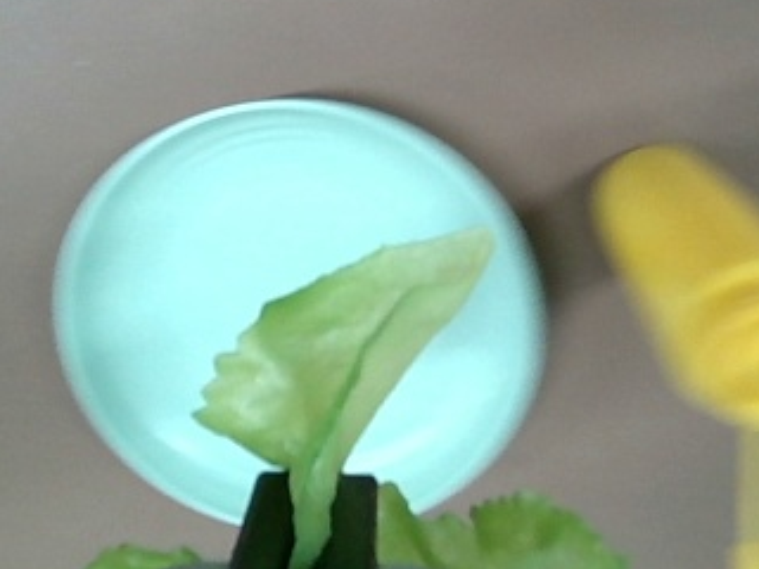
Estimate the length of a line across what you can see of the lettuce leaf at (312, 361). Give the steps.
Actual span ≈ 2.5 cm
Edge pixels: (249, 325), (382, 402)
Span in pixels = √((382 − 249)² + (402 − 325)²) = 154 px
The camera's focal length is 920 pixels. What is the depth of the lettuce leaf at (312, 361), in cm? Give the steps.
Distance from the camera = focal length × actual span / span in pixels = 920 × 2.5 / 154 = 14.9 cm
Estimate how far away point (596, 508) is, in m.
0.430
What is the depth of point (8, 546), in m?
0.460
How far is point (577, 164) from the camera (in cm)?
37.7
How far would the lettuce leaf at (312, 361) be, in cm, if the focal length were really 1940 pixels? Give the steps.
Distance from the camera = focal length × actual span / span in pixels = 1940 × 2.5 / 154 = 31.5 cm
